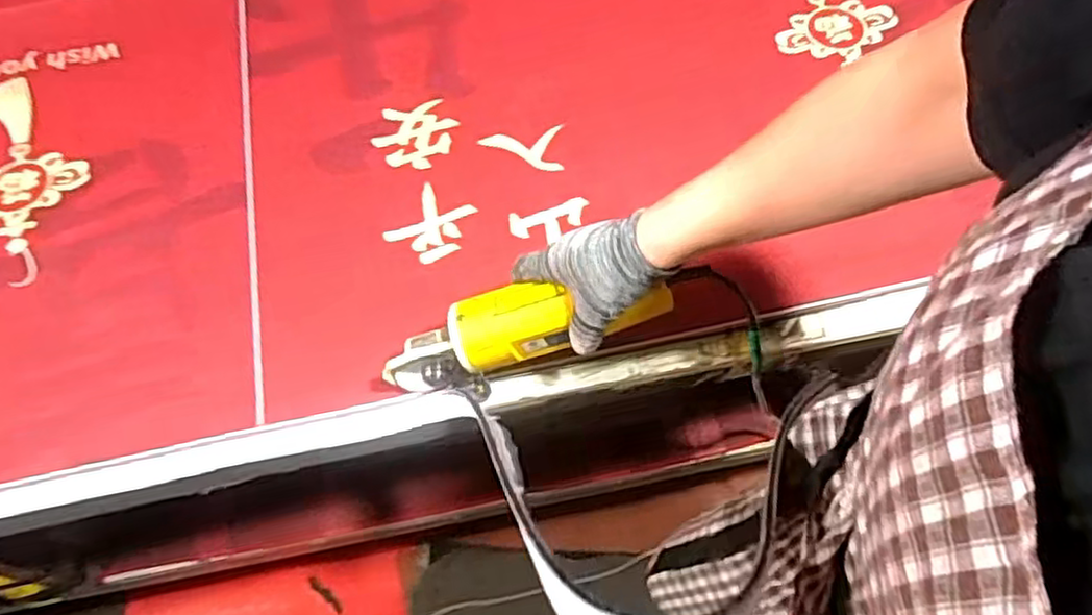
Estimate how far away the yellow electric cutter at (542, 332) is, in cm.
59.5
